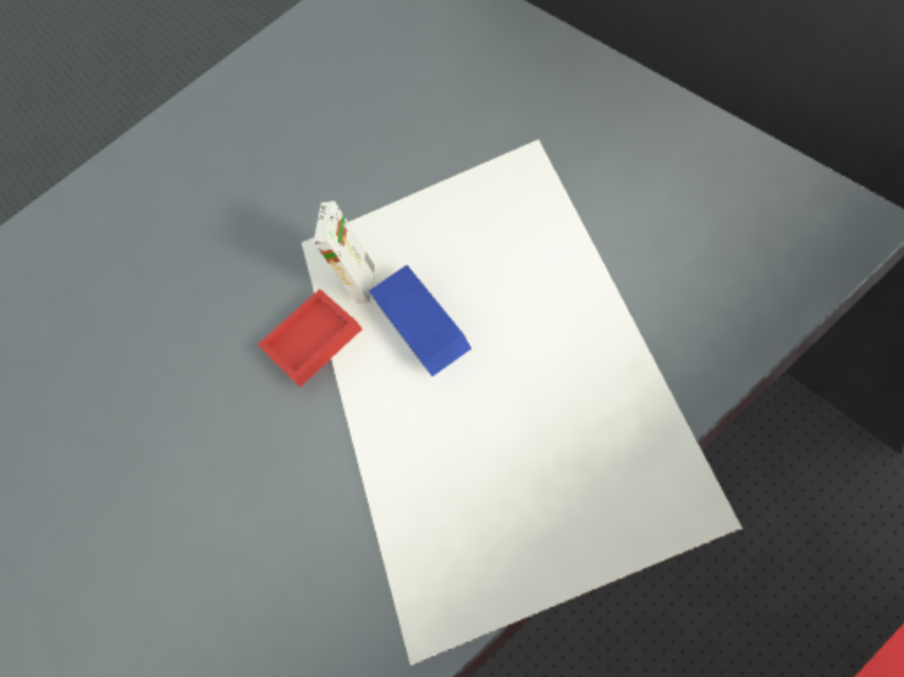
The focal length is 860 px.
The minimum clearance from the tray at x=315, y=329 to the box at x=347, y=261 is 1.6cm.
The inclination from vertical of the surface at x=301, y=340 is 90 deg.
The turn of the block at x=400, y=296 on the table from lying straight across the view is 58 deg.
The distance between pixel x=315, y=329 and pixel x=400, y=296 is 10.4cm.
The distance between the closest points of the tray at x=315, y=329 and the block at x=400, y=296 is 2.8cm.
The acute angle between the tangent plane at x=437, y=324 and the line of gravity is 90 deg.
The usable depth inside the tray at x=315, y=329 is 0.8cm.
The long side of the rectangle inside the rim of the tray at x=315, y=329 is 7.4cm.
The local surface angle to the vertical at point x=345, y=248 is 0 deg.
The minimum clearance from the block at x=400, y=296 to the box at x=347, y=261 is 1.1cm.
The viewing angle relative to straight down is 36 deg.
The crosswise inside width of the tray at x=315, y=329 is 5.4cm.
